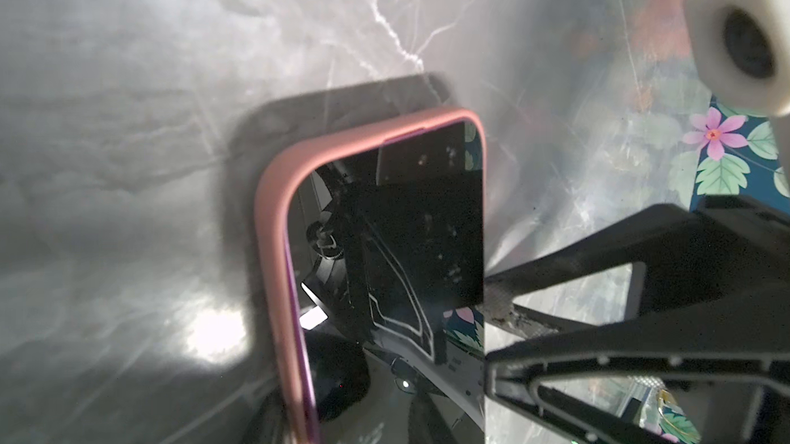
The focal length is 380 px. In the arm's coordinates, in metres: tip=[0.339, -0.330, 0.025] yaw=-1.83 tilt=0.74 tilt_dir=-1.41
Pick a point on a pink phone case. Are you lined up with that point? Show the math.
Pink phone case: pixel (293, 165)
Where the gripper would land, going straight down: (346, 417)
Gap right in the image ~ -0.012 m
Gap up in the image ~ 0.059 m
Image right, in the arm's axes = (cos(yaw), sin(yaw)) = (cos(-1.83), sin(-1.83)) = (-0.256, -0.967)
Image up, in the arm's axes = (-sin(yaw), cos(yaw)) = (0.967, -0.256)
Move = gap right * image right + gap up * image up = -0.012 * (-0.256, -0.967) + 0.059 * (0.967, -0.256) = (0.060, -0.003) m
Target = tip + move = (0.339, -0.330) + (0.060, -0.003) = (0.399, -0.333) m
Distance to move = sqrt(0.060**2 + (-0.003)**2) = 0.060 m
Lined up (within 0.02 m)? 0.060 >= 0.02, so no
